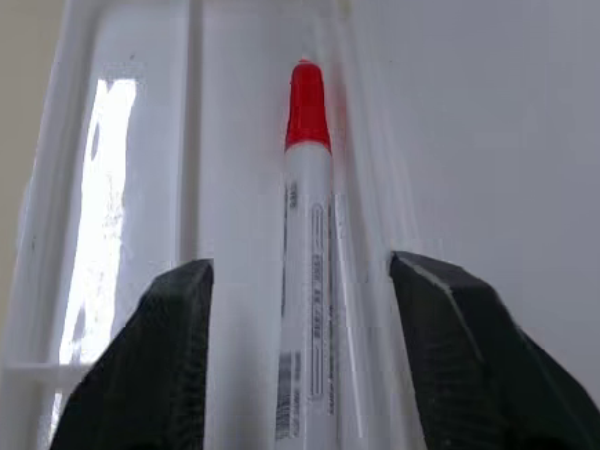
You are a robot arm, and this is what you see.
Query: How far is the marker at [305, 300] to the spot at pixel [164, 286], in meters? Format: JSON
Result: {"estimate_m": 0.052}
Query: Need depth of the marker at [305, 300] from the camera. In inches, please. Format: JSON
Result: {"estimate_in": 5.0}
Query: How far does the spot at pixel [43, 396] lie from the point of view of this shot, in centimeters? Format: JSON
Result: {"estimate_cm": 12.2}
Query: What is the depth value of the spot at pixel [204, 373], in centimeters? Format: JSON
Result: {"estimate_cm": 8.6}
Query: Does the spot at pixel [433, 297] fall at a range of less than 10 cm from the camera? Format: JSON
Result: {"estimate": true}
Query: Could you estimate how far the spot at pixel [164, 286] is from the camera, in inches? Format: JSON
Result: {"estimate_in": 3.2}
